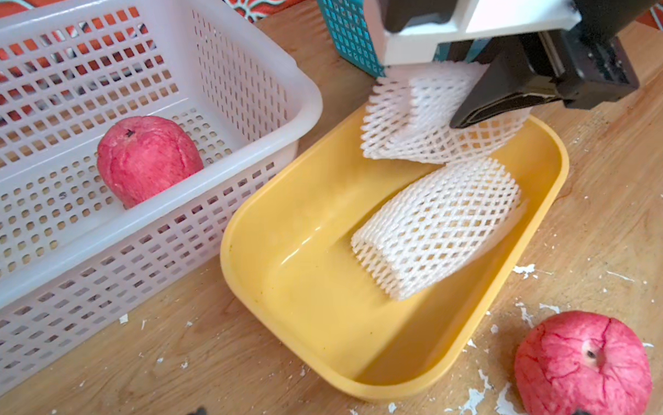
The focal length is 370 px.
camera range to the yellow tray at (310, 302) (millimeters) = 276
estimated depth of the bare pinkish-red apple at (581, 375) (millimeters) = 168
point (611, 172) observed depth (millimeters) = 318
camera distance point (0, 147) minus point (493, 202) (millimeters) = 114
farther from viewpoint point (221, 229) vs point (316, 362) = point (221, 229)
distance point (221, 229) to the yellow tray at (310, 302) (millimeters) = 80
